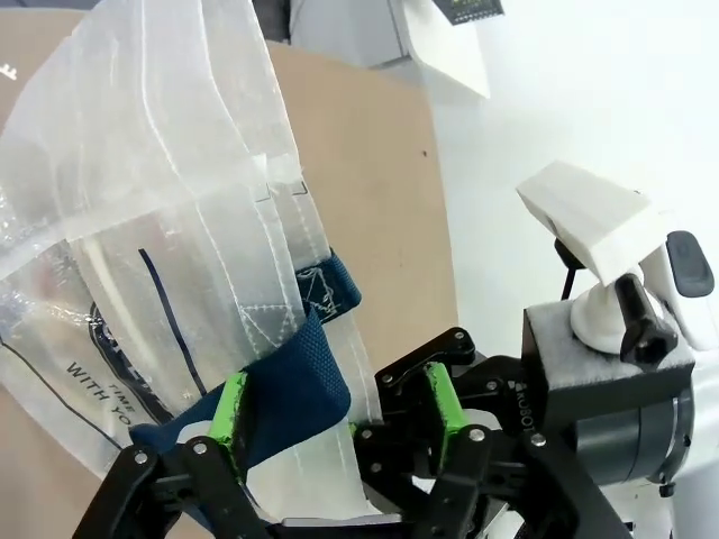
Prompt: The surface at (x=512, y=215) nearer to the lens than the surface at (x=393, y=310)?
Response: Nope

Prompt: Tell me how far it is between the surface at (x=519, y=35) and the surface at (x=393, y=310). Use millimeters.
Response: Approximately 1117 mm

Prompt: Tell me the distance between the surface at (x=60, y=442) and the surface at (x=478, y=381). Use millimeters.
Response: Approximately 312 mm

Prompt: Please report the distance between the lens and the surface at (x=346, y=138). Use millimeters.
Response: Approximately 554 mm

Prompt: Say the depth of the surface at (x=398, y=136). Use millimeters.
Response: Approximately 679 mm

